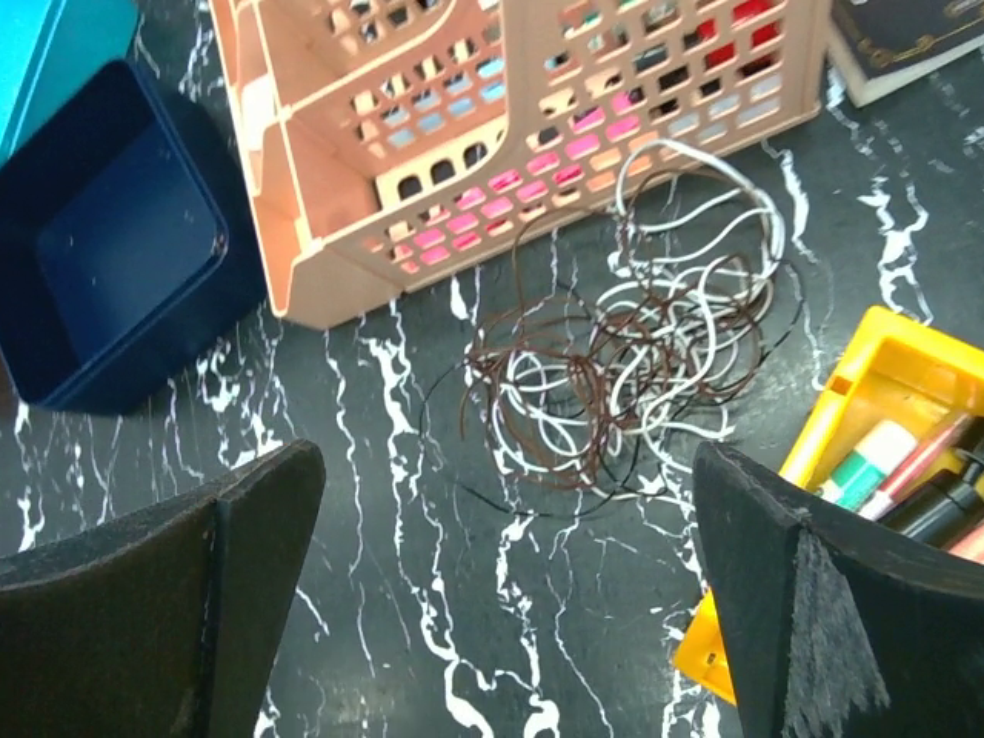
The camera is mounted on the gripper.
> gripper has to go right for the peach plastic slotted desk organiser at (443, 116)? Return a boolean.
False
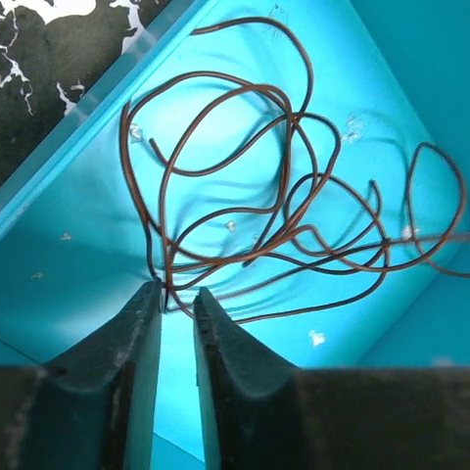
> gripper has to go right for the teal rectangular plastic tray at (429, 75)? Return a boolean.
True
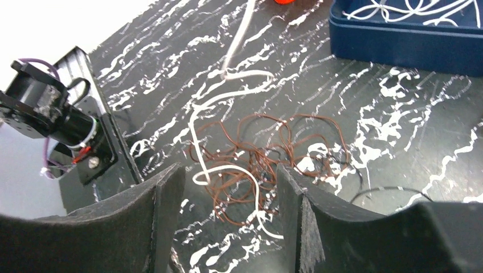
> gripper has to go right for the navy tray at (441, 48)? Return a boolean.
True
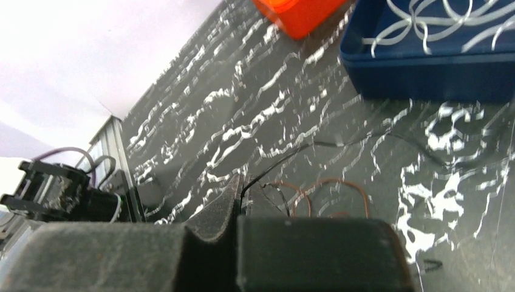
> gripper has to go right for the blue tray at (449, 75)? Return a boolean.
True
